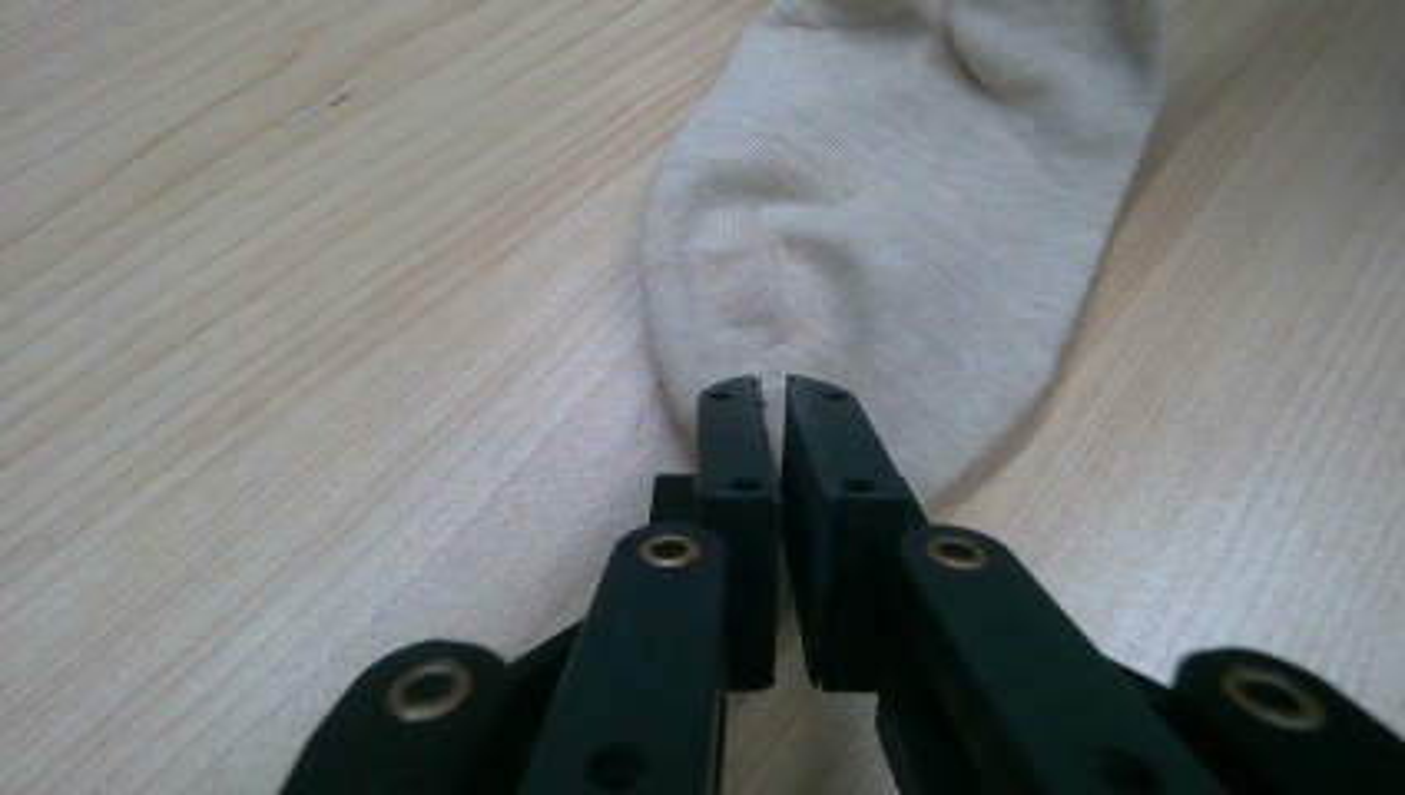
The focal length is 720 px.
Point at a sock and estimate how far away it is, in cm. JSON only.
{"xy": [896, 173], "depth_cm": 13.2}
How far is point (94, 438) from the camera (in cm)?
11.9
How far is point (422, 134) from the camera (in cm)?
15.1
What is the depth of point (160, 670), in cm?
10.2
